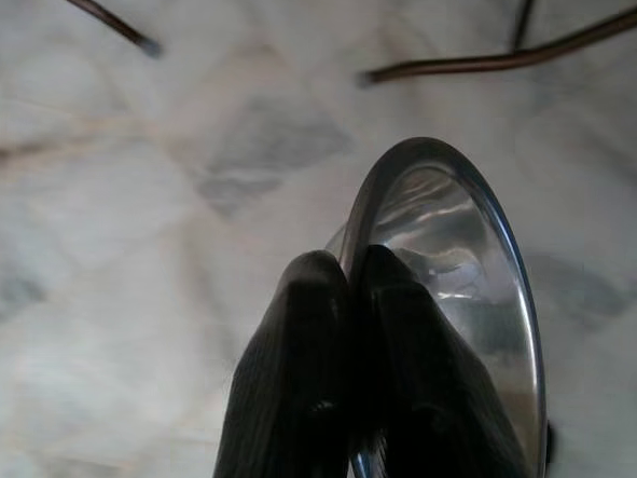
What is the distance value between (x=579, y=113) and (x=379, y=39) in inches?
15.03

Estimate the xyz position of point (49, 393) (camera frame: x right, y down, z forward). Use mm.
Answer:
(-441, 252, 707)

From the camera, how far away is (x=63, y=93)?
76.4 cm

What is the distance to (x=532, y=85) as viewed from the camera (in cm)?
78.6

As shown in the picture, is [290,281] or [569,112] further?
[569,112]

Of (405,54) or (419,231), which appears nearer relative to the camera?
(419,231)

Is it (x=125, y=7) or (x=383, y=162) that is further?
(x=125, y=7)

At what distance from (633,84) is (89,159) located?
3.197 feet

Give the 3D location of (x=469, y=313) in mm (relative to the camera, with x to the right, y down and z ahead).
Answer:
(61, 30, 179)

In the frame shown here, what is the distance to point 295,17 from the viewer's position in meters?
0.782

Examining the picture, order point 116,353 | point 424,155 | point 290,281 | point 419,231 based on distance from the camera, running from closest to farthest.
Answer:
point 290,281
point 424,155
point 419,231
point 116,353

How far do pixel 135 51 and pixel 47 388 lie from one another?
0.594m

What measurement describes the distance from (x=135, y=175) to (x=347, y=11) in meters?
0.474

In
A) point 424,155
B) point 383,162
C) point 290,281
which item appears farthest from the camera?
point 424,155

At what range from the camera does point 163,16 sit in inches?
30.71

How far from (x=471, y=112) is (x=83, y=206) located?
69.2cm

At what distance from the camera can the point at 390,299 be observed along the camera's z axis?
0.072m

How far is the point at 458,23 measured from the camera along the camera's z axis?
2.567ft

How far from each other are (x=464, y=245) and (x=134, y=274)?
2.186 feet

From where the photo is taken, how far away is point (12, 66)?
2.532ft

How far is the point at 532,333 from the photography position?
179 millimetres

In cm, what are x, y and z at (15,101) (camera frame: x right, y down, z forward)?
(-53.7, -24.3, 76.4)

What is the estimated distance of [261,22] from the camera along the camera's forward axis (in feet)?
2.560
